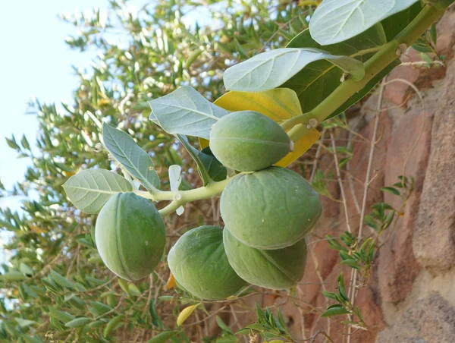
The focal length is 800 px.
the fruit stalk at (x=184, y=195) breadth (m): 0.012
farther item, the fruit stalk at (x=184, y=195) vs the green fruit at (x=270, y=208): fruit stalk
required jaw opening for the green fruit at (x=270, y=208) (m): 0.088
depth of the yellowing leaf at (x=263, y=102) (m): 0.830
range to the thick green stem at (x=318, y=111) (m): 0.793
